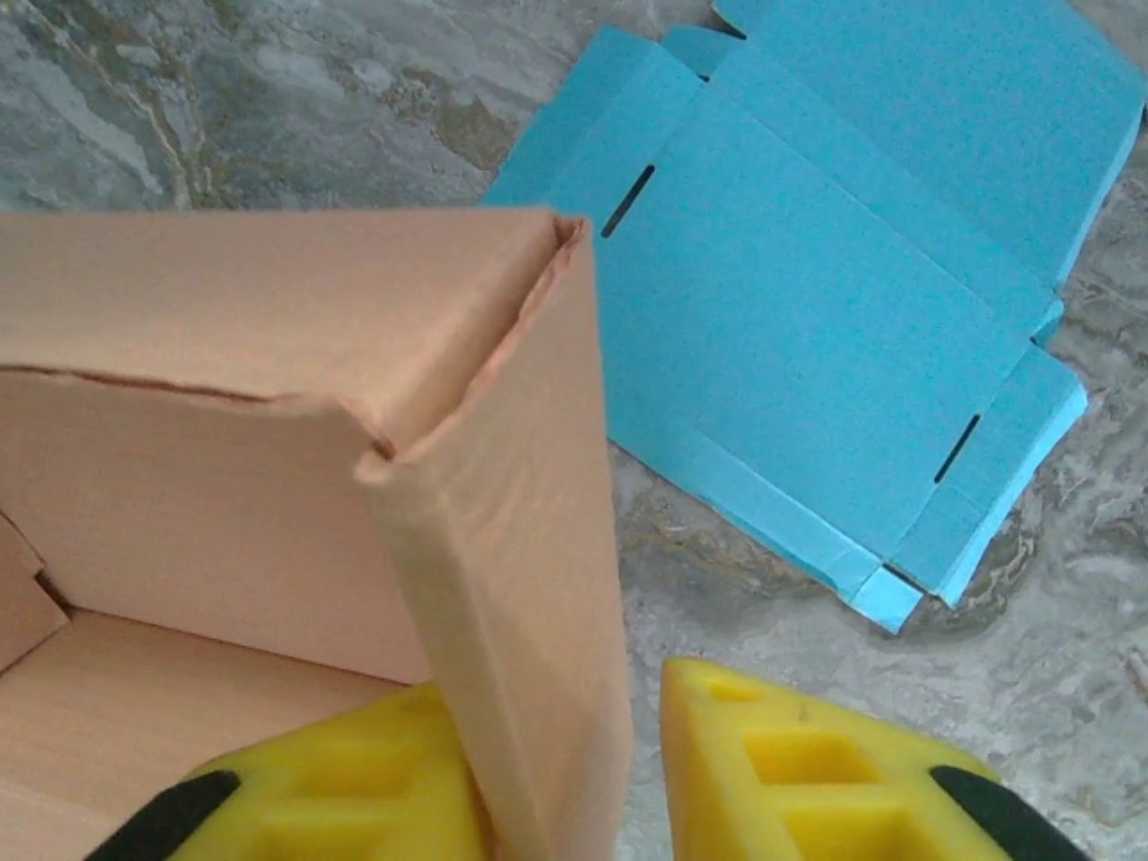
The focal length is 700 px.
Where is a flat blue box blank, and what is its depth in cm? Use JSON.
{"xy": [845, 269], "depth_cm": 32.1}
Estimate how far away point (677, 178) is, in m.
0.31
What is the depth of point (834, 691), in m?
0.34
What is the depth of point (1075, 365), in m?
0.37
